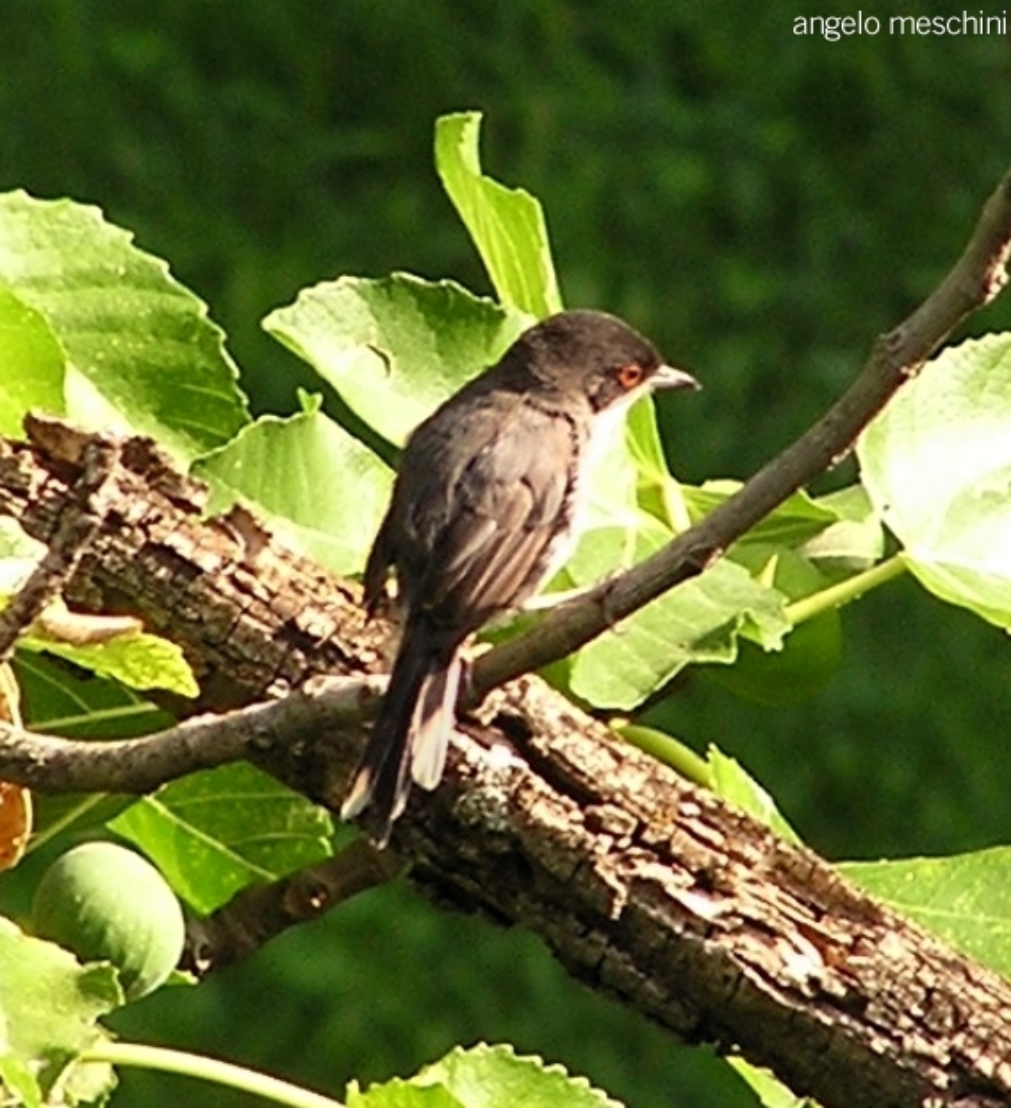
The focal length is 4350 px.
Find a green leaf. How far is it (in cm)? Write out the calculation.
Location: (394, 343)
Endpoints: (264, 327), (509, 345)
Size in pixels = √((509 - 264)² + (345 - 327)²) = 246 px
Real size ≈ 5.4 cm
Distance from the camera = focal length · real size / size in pixels = 4350 · 5.4 / 246 = 95.5 cm
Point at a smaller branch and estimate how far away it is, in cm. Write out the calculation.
Location: (282, 905)
Endpoints: (180, 962), (391, 853)
Size in pixels = √((391 - 180)² + (962 - 853)²) = 237 px
Real size ≈ 5.1 cm
Distance from the camera = focal length · real size / size in pixels = 4350 · 5.1 / 237 = 93.6 cm
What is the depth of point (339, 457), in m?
0.936
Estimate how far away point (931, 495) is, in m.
0.931
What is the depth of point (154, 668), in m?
0.834
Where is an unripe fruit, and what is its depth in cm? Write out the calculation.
Location: (113, 914)
Endpoints: (52, 864), (175, 964)
Size in pixels = √((175 - 52)² + (964 - 864)²) = 159 px
Real size ≈ 3.3 cm
Distance from the camera = focal length · real size / size in pixels = 4350 · 3.3 / 159 = 90.3 cm
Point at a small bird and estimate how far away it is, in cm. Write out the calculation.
Location: (485, 525)
Endpoints: (346, 814), (587, 311)
Size in pixels = √((587 - 346)² + (814 - 311)²) = 558 px
Real size ≈ 12.3 cm
Distance from the camera = focal length · real size / size in pixels = 4350 · 12.3 / 558 = 95.9 cm
